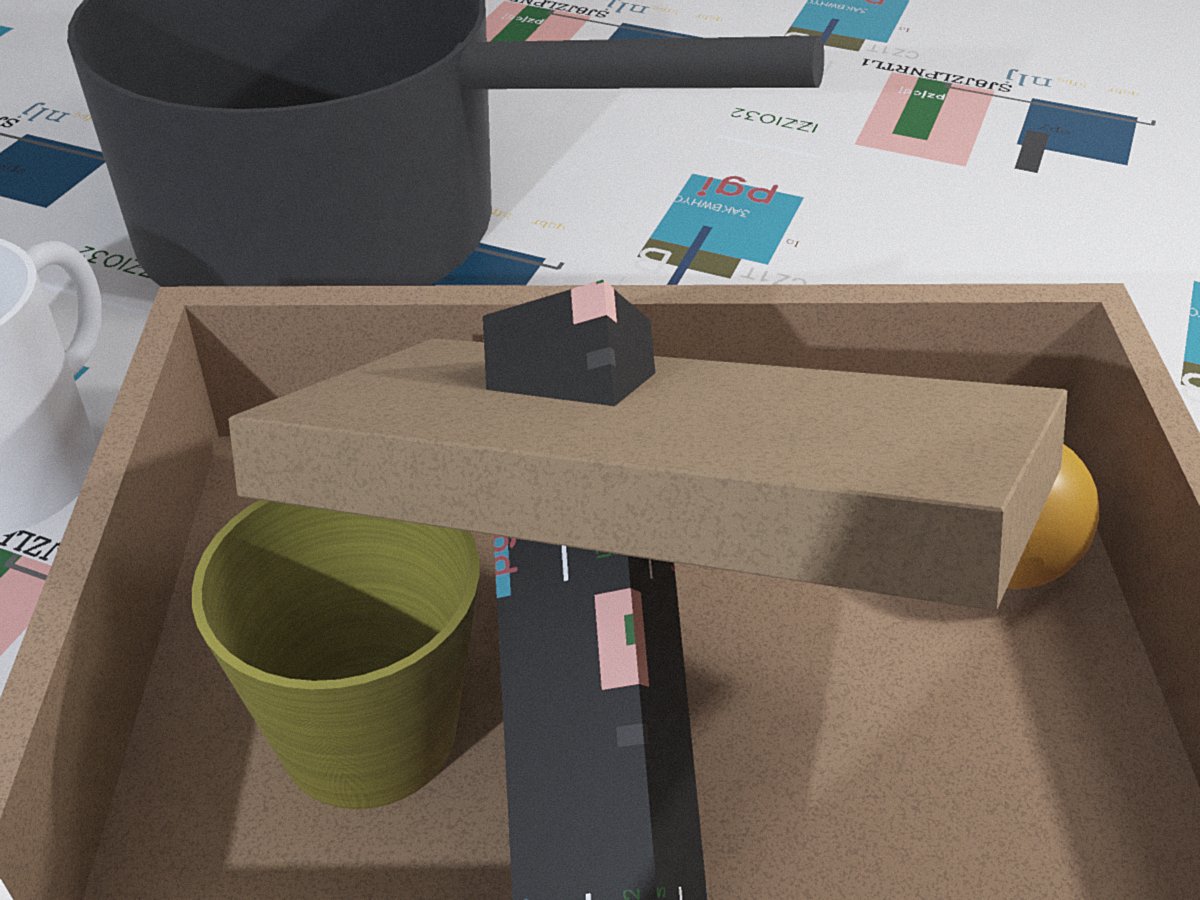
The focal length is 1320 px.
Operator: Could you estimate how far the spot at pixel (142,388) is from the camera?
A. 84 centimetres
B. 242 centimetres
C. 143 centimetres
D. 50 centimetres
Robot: D.
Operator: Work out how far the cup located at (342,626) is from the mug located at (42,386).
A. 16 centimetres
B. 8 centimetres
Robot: A.
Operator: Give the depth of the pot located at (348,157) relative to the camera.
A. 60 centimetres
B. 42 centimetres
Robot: A.
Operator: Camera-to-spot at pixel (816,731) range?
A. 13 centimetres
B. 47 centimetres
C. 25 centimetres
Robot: B.
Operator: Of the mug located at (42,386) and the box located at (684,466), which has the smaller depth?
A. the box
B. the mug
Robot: A.
